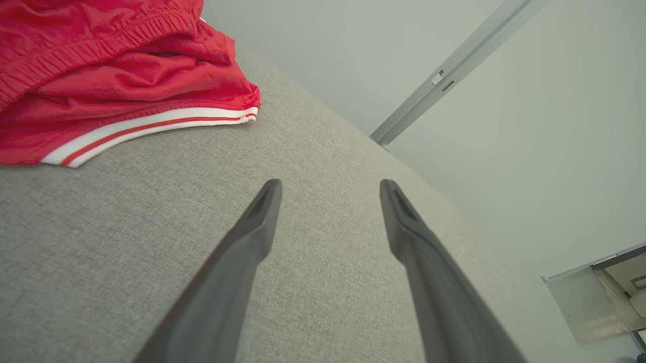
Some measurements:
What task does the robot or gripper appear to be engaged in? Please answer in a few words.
Handling a piece of clothing

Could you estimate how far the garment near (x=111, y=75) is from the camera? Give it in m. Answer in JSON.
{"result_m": 0.141}

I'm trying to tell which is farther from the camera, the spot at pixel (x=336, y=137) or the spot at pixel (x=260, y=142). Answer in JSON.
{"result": "spot at pixel (x=336, y=137)"}

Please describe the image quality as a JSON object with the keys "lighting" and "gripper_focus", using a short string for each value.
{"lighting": "bright and even", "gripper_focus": "slightly blurred"}

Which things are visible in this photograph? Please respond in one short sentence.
The photograph shows a red garment with white striped trim, a grey textured surface, two grey gripper fingers, a pale wall or panel with a metallic strip, and part of a framed object at the right edge.

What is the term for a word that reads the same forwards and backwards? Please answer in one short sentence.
Such a word is called a palindrome.

